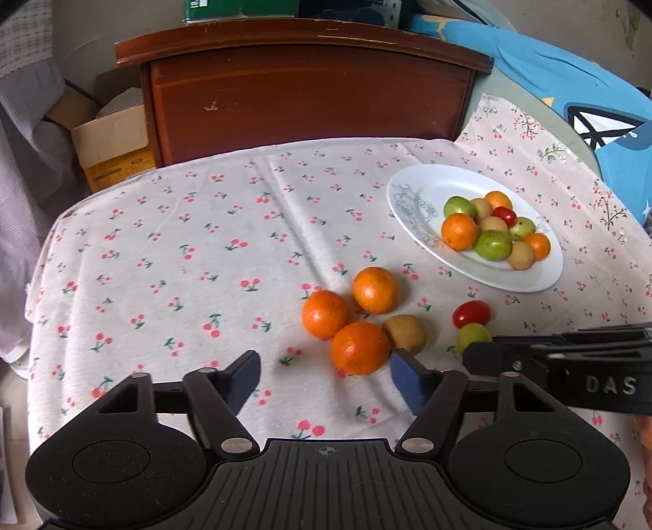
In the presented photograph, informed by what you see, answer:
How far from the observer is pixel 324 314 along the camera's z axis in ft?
0.585

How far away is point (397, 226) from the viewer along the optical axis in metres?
0.278

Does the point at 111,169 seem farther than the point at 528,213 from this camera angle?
Yes

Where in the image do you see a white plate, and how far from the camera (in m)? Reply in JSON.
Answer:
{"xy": [415, 189], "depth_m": 0.313}

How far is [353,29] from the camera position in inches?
10.39

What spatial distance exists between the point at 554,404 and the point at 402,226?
0.207m

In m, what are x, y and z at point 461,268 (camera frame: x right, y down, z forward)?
(0.106, 0.002, 0.226)

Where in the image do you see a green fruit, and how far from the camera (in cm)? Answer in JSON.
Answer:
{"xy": [472, 337], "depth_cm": 16.5}

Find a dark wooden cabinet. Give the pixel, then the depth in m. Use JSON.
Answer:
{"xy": [307, 90], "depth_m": 0.318}

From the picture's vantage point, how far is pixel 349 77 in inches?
12.71

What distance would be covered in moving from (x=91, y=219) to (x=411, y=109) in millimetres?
424

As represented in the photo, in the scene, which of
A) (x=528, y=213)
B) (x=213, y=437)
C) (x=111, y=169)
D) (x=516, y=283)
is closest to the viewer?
(x=213, y=437)

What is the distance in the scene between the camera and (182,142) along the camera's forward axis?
0.990 ft

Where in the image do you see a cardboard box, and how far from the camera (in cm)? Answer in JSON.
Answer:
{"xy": [108, 147], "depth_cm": 35.2}

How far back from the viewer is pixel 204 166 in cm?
31.9

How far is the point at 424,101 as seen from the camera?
383 mm

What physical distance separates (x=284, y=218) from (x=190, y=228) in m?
0.085

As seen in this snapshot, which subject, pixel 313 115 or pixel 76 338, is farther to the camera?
pixel 313 115

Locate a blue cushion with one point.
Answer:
[576, 98]

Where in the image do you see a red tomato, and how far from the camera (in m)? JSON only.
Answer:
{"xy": [472, 313], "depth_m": 0.196}

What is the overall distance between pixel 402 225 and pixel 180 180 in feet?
0.771

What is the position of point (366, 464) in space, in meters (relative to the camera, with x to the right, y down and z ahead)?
(0.008, 0.041, 0.054)

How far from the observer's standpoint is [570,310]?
22.2 cm
